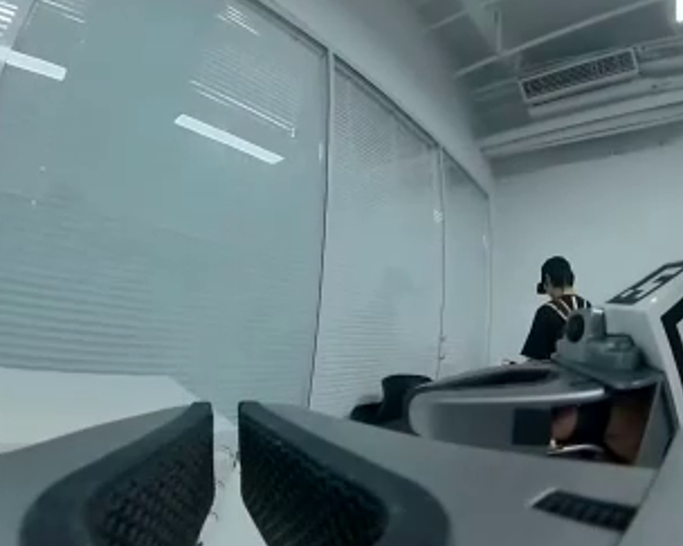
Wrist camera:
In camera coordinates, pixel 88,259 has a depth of 0.576 m.
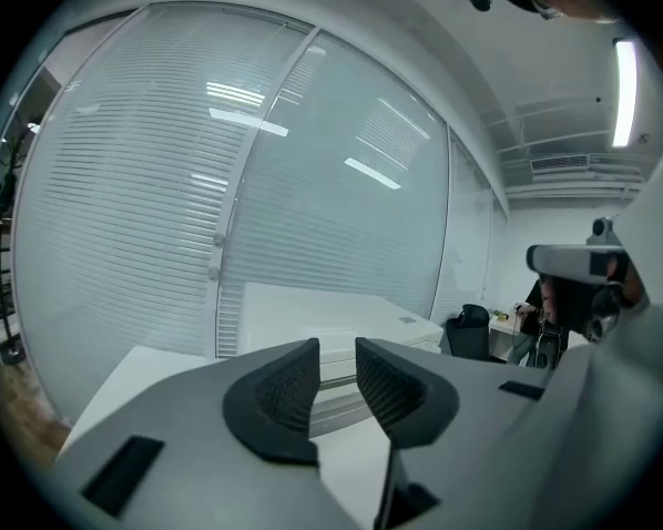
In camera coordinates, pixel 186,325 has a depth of 0.388 m.
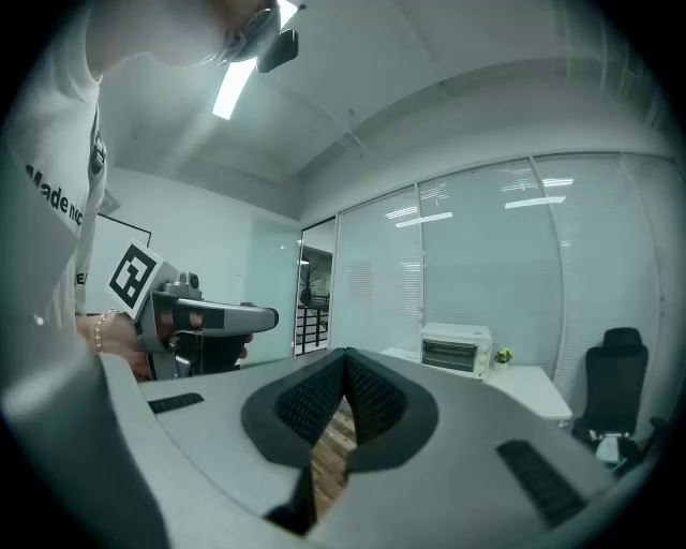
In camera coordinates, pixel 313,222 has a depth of 2.412 m.
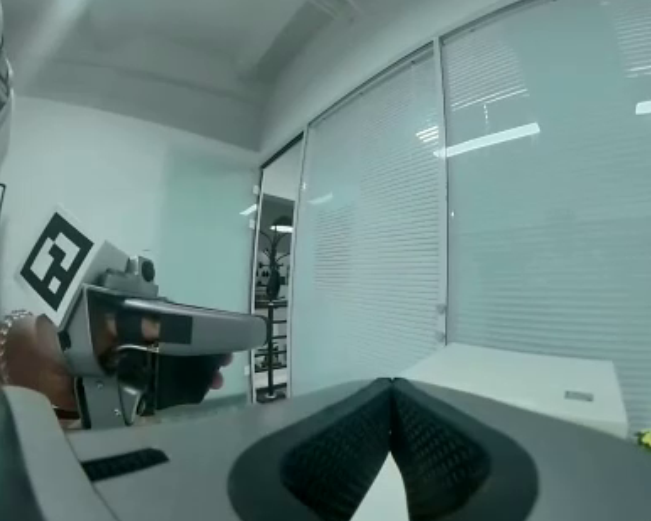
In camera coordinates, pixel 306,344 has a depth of 1.439 m.
